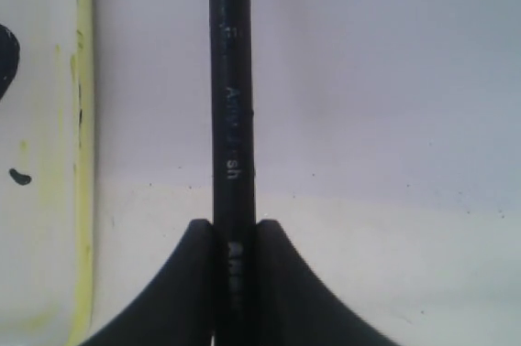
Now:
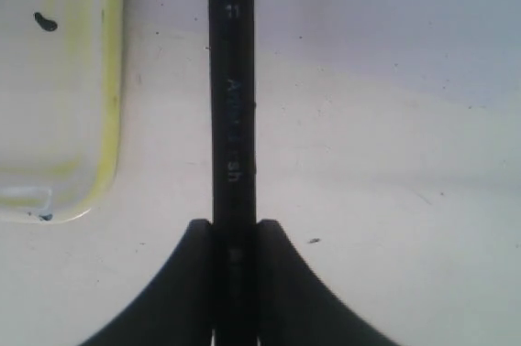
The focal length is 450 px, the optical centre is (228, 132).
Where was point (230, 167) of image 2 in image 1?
moved
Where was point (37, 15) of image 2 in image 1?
[12, 171]
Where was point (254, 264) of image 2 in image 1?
on the gripper
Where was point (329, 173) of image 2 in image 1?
hidden
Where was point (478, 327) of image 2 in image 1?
out of view
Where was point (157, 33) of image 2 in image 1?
[128, 179]
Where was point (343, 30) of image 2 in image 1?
[303, 165]
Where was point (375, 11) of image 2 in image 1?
[331, 146]
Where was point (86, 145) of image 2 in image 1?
[60, 295]
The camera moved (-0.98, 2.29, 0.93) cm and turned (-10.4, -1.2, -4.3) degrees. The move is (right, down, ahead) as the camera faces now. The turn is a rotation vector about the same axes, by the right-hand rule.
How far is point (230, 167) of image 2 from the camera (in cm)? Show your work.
Same point in image 1: it moved, so can't triangulate
Depth by eye ≈ 10.7 cm
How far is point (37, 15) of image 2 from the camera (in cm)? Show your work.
Same point in image 1: (12, 171)
Lens distortion: small
Corrected for the turn = (12, 171) rotated by (10.4, 1.2, 4.3) degrees = (23, 73)
Shift in y = 73 - 15 = 58 px
Pixels from centre = 73 - 132 = -59 px
Depth = (focal length × move down - pixels from centre × move ahead) / shift = (450 × 2.29 - (-59) × 0.93) / 58 = (1030.5 - (-54.87)) / 58 = 1085.37 / 58 = 18.7 cm
